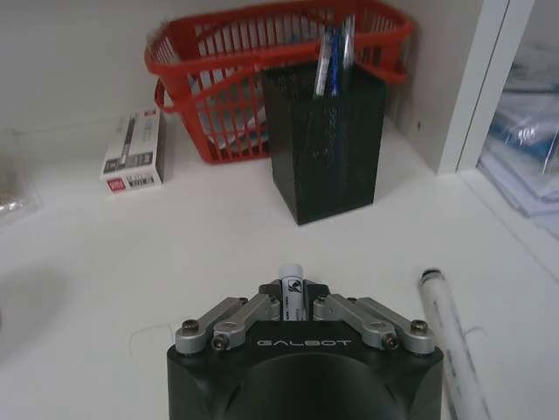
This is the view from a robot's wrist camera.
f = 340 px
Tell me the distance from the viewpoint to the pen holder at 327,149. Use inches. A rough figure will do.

10 inches

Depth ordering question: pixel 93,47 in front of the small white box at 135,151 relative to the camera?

no

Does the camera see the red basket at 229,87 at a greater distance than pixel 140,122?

no

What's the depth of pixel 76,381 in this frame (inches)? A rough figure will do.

8 inches

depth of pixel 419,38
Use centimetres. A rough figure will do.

31 centimetres

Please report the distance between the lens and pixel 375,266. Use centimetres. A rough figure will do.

25 centimetres

